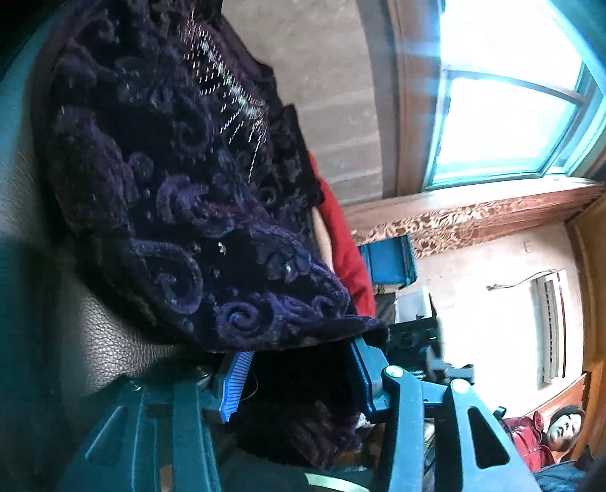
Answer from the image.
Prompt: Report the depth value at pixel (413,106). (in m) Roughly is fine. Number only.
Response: 0.48

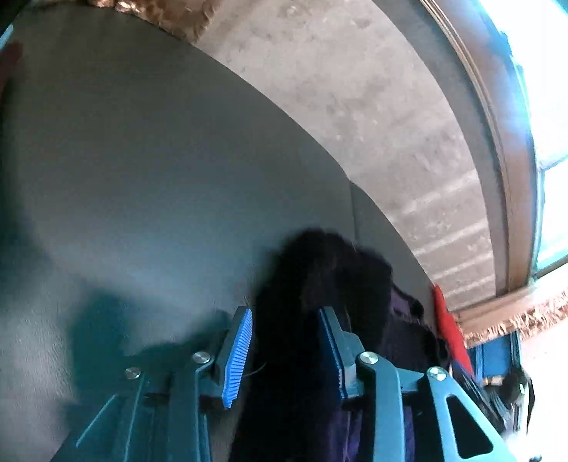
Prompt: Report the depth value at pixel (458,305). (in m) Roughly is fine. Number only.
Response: 0.81

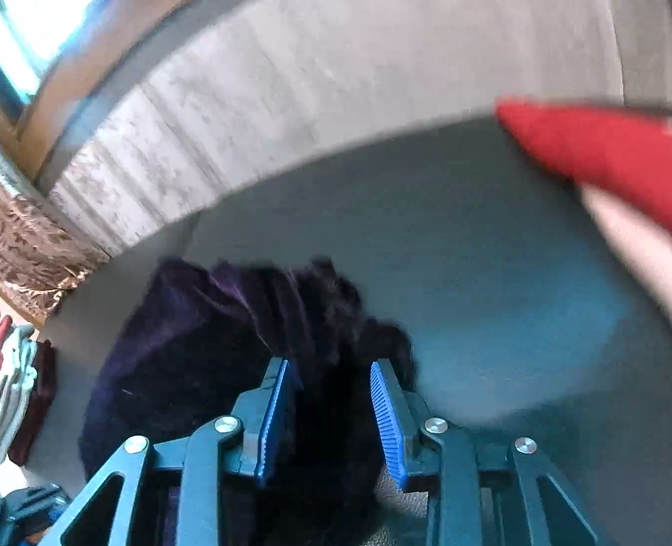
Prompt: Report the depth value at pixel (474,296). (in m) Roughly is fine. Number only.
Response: 0.18

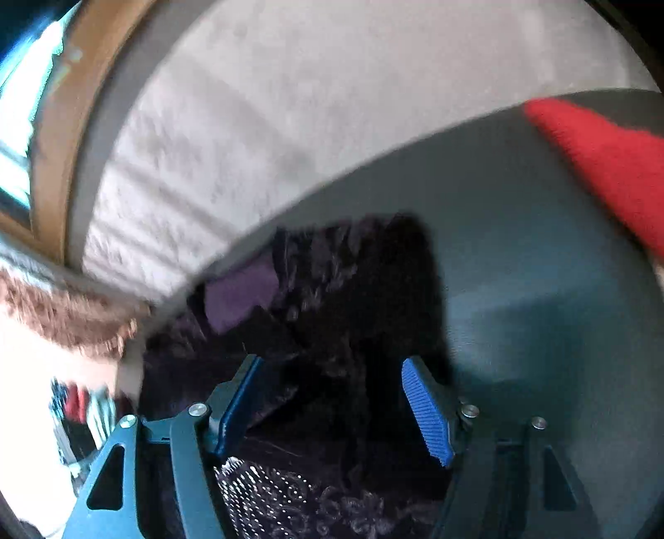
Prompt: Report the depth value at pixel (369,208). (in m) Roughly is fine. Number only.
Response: 0.22

